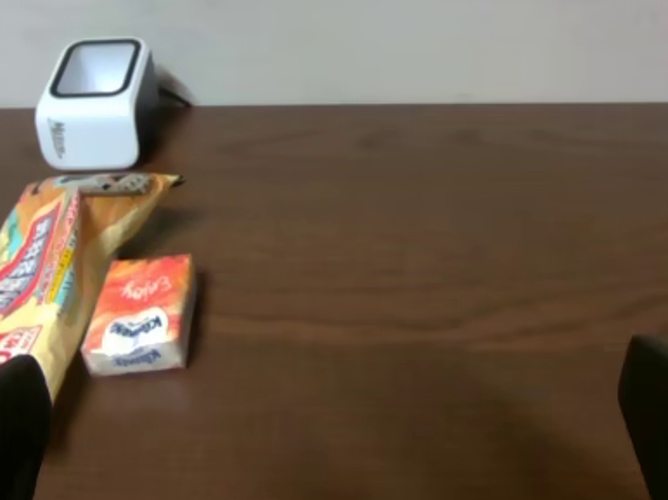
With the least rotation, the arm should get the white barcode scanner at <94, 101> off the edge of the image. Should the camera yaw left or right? Right.
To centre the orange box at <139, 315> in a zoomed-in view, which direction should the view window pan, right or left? Left.
